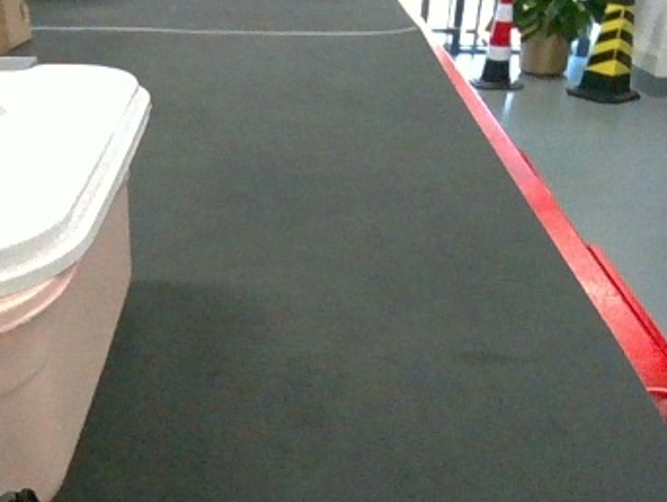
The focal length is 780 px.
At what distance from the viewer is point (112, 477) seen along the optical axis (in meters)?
0.41

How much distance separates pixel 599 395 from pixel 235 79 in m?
0.89

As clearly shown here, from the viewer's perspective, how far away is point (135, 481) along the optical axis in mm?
413

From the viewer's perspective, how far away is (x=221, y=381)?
1.645 ft

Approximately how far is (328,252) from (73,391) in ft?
1.09

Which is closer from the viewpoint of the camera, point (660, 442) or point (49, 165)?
point (49, 165)

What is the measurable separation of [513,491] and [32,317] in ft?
0.88

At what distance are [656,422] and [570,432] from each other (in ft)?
0.19

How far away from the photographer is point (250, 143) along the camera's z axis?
956mm

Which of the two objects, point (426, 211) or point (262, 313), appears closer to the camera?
point (262, 313)

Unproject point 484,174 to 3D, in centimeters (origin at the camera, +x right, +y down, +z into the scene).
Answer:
(16.4, -8.1, 88.5)

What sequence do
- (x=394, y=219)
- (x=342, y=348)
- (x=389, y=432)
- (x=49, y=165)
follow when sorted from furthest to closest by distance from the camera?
1. (x=394, y=219)
2. (x=342, y=348)
3. (x=389, y=432)
4. (x=49, y=165)

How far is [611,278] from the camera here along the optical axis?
66.3cm

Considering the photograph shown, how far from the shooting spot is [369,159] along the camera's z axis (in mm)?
916

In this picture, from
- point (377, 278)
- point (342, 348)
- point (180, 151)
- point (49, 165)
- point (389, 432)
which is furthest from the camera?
point (180, 151)

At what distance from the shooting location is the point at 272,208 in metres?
0.78

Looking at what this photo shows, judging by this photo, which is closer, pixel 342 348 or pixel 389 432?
pixel 389 432

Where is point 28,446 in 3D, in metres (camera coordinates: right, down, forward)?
(-0.140, 0.089, 0.342)

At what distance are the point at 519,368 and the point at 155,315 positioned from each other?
0.27 meters

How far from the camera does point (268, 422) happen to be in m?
0.46

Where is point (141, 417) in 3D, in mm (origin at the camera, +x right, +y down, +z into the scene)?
(-118, 102, 463)

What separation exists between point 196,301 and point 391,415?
196 millimetres

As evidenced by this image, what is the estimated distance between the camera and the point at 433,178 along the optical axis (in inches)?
34.18
